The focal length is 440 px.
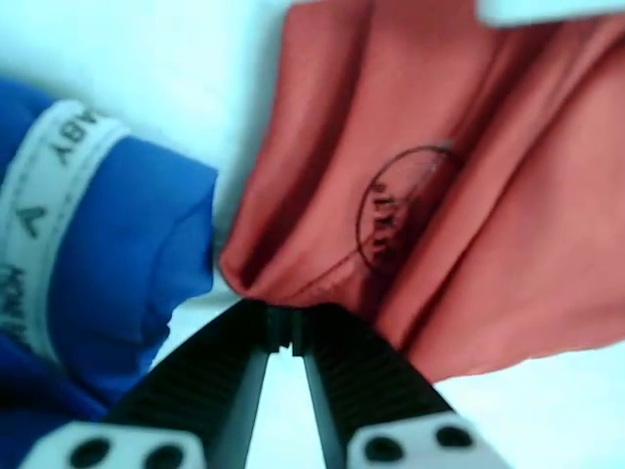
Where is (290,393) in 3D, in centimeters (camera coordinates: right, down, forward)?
(-0.7, 5.2, 14.4)

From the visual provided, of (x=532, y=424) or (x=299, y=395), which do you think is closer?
(x=299, y=395)

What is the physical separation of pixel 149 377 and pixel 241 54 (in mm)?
70

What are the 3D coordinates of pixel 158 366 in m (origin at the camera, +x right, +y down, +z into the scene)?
(-0.033, 0.029, 0.096)

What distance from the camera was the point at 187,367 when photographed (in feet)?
0.313

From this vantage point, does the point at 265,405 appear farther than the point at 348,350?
Yes

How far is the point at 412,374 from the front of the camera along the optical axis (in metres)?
0.094

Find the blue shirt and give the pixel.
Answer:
(128, 245)

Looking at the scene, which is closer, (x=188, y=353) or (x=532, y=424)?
(x=188, y=353)

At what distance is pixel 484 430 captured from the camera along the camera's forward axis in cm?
18.4

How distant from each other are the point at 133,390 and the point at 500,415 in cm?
14.7

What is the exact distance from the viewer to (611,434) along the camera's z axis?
210 mm

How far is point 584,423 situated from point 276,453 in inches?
5.35

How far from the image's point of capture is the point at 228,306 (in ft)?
0.424

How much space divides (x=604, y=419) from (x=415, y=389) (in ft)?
0.524

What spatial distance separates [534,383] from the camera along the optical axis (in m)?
0.163

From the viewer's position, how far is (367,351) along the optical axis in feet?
0.337

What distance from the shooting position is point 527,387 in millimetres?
164
